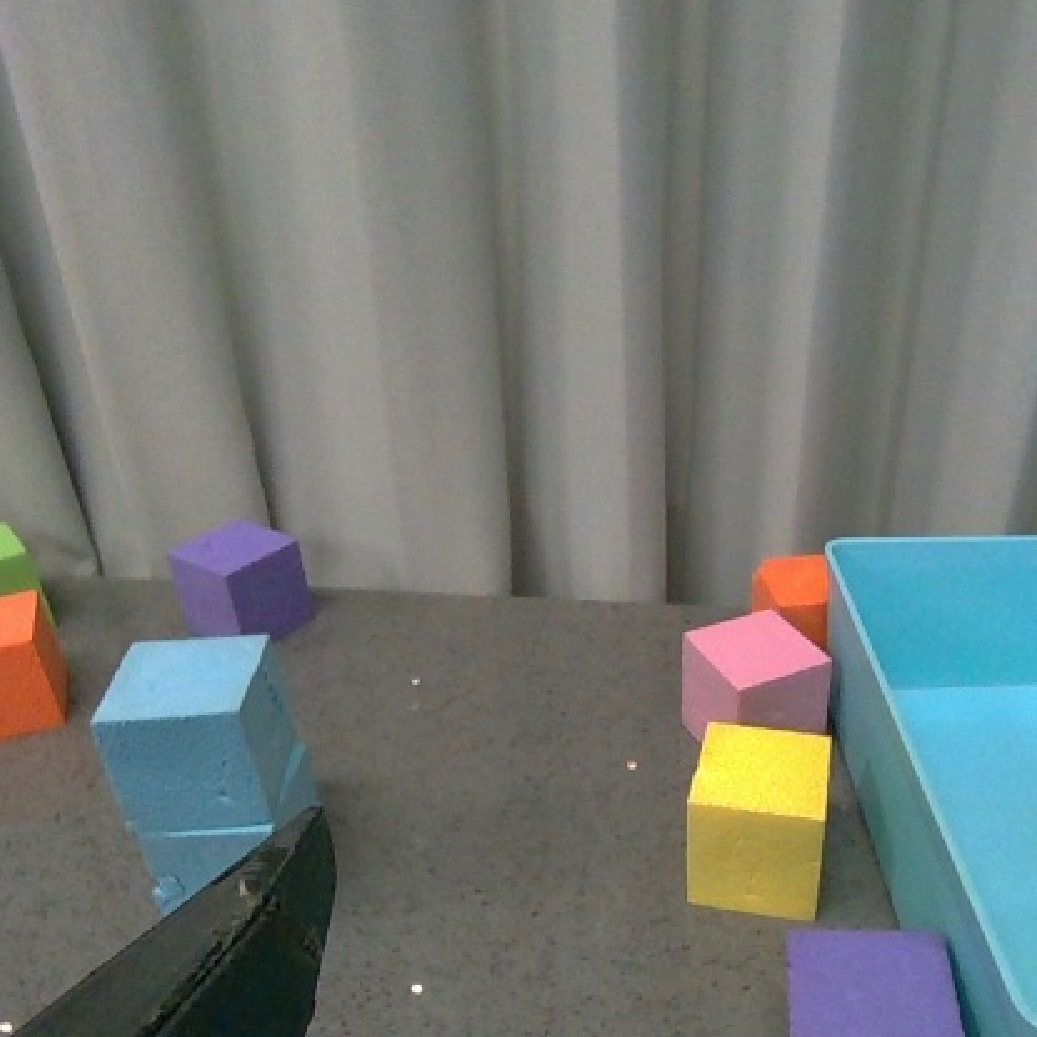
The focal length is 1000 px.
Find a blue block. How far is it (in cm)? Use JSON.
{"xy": [193, 725], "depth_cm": 38.9}
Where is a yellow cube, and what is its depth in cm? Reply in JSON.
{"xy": [758, 793], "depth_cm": 43.7}
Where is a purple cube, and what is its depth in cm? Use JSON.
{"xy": [875, 1018], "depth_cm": 34.0}
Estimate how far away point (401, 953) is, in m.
0.440
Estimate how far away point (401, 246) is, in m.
0.592
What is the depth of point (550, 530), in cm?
72.5
